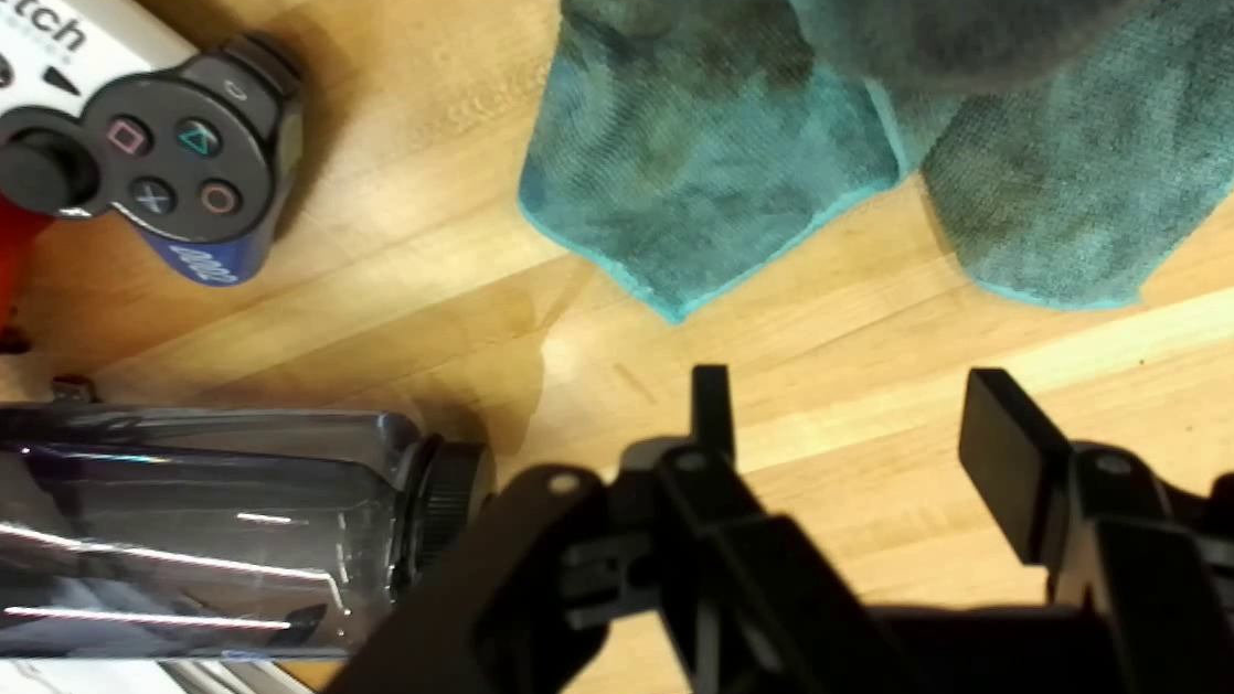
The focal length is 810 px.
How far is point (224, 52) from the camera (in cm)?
20.8
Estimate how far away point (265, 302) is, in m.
0.298
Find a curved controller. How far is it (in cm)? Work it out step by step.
Location: (182, 153)
Edges: (81, 218), (162, 23)
Apparent size = √((162 - 81)² + (218 - 23)²) = 211 px
Real size ≈ 5.6 cm
Distance = focal length · real size / apparent size = 810 · 5.6 / 211 = 21.5 cm
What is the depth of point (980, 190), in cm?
24.2
